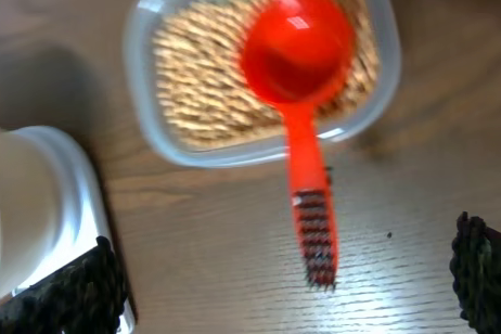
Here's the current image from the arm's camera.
the scoop distance from viewpoint: 8 inches
alignment offset from the gripper's centerline to the scoop: 0 inches right, 1 inch up
